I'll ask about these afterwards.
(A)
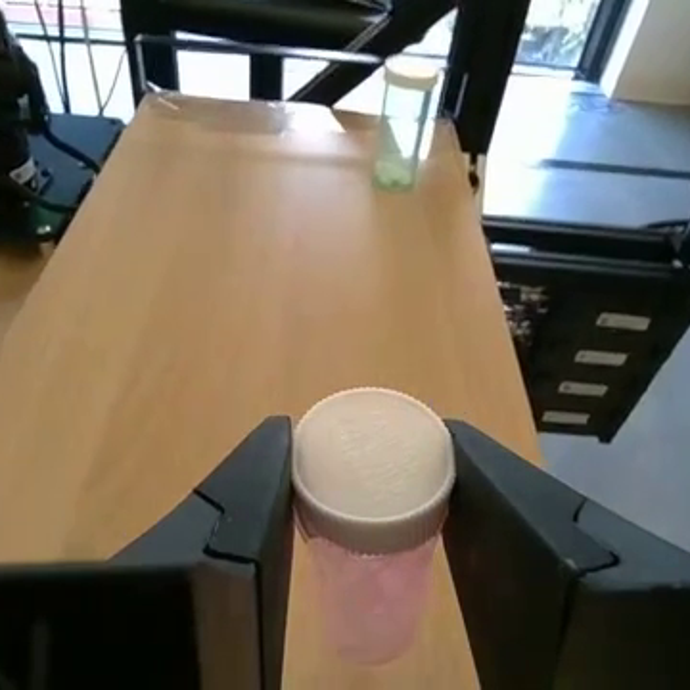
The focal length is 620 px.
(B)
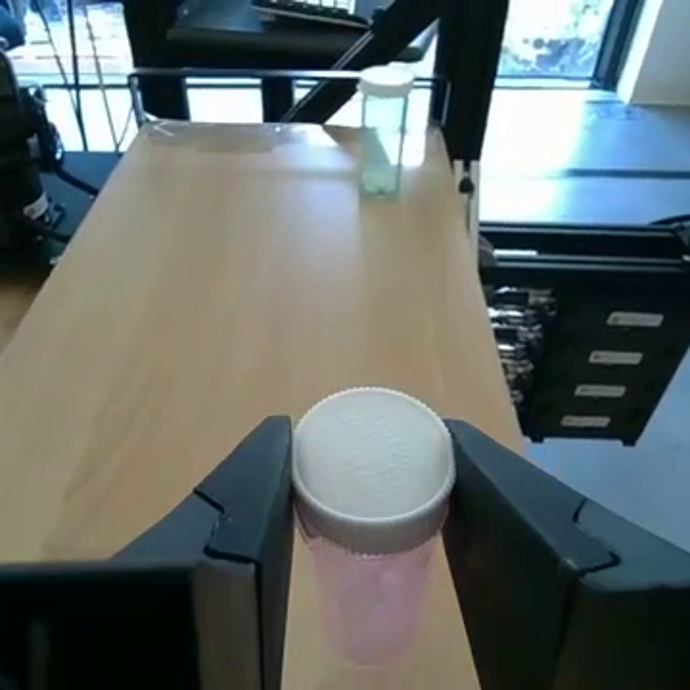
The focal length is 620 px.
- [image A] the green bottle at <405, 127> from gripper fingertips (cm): 24
